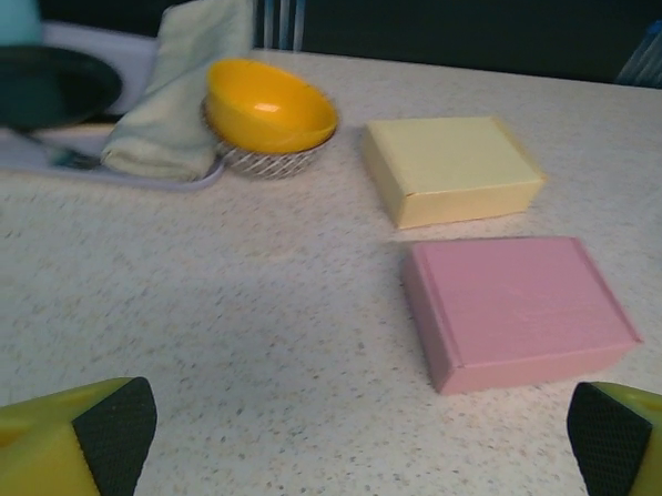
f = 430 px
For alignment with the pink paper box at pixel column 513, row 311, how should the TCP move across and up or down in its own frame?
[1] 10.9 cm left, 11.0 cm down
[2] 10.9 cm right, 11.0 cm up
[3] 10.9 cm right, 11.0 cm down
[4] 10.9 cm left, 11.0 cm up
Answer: 3
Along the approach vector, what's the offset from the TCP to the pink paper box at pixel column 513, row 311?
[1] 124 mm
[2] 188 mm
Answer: 2
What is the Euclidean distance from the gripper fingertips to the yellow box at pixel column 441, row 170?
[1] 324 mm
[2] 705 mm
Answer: 1
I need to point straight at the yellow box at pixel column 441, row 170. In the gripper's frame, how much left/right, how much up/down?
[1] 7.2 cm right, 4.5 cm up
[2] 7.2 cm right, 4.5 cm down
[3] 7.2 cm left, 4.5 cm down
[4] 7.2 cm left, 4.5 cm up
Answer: 2
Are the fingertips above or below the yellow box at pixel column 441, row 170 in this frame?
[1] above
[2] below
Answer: 2
